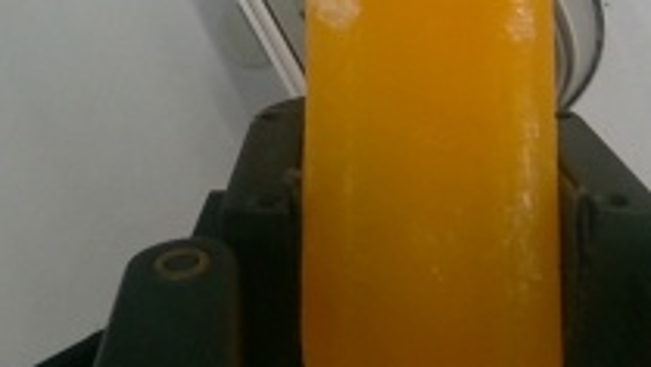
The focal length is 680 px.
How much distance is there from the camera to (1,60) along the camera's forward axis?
230 millimetres

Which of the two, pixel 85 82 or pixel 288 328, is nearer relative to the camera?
pixel 288 328

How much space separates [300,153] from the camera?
0.092 m

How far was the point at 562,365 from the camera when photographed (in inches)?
3.21

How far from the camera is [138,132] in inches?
9.01

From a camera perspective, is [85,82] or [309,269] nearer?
[309,269]

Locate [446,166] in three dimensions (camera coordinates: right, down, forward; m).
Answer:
(0.014, -0.002, 0.078)

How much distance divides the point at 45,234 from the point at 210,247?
0.168m

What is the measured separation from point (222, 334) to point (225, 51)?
0.590ft

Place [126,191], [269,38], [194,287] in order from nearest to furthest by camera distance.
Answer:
1. [194,287]
2. [269,38]
3. [126,191]

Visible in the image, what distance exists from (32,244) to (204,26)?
91mm

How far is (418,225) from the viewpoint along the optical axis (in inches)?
3.08

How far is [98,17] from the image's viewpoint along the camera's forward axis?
0.232m

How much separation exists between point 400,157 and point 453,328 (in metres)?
0.020

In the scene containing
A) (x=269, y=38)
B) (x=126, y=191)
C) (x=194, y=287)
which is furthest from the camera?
(x=126, y=191)

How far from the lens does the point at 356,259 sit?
7.9 cm

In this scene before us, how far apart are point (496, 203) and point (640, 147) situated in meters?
0.178

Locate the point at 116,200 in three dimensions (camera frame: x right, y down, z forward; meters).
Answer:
(-0.068, 0.005, 0.227)

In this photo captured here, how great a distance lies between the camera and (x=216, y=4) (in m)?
0.233

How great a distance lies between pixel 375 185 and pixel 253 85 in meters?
0.159

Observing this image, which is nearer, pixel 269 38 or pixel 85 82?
pixel 269 38

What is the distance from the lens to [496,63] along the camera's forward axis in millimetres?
77

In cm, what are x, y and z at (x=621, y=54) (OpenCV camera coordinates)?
(10.5, -4.6, 23.3)
